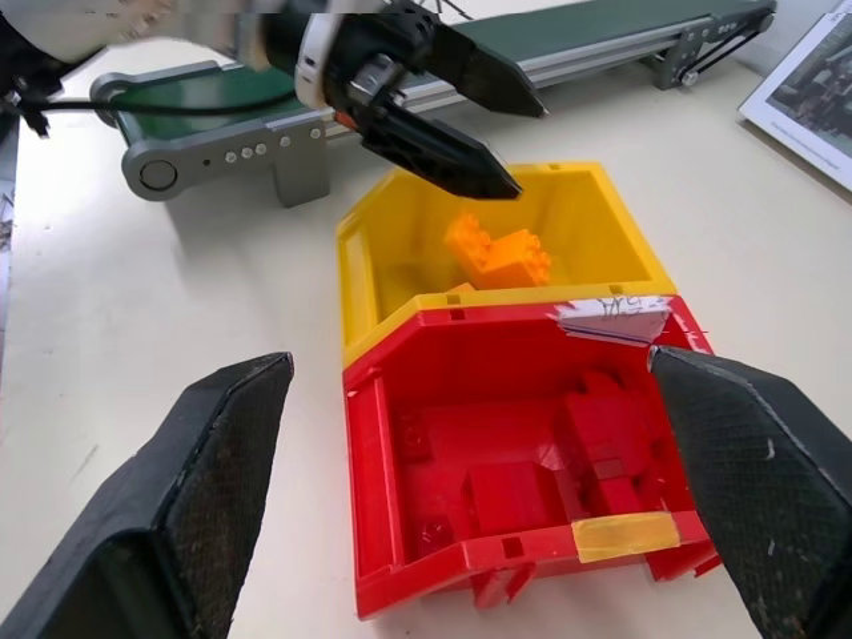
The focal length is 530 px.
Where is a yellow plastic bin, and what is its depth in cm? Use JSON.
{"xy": [401, 272], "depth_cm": 37.0}
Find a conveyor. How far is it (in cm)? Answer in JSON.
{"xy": [561, 43], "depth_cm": 48.3}
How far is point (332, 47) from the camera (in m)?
0.238
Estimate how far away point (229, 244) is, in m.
0.383
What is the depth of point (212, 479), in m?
0.067
